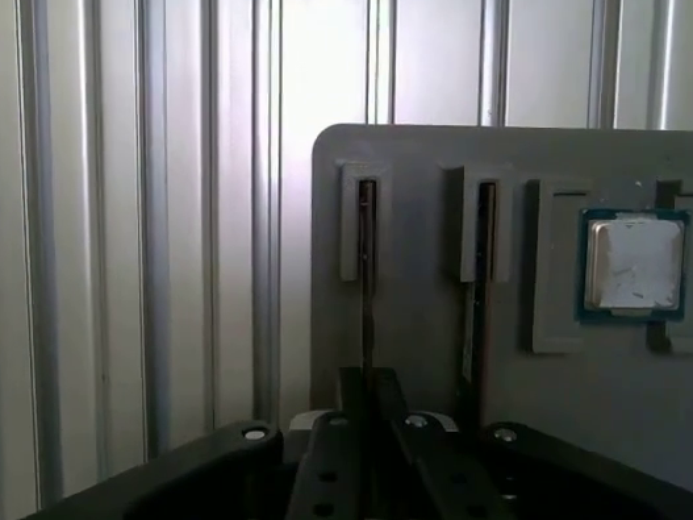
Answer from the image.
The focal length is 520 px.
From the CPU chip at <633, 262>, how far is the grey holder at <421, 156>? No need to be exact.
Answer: A straight line from the CPU chip at <633, 262> to the grey holder at <421, 156> would be 8 cm long.
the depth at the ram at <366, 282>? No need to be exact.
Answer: The distance between the camera and the ram at <366, 282> comes out to 17 cm.
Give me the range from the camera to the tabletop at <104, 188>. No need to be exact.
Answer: The tabletop at <104, 188> sits 17 cm from the camera.
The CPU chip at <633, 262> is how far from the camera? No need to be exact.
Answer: The range from the camera to the CPU chip at <633, 262> is 17 cm.
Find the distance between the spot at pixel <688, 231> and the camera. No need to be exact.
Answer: From where the picture was taken, the spot at pixel <688, 231> is about 17 cm away.
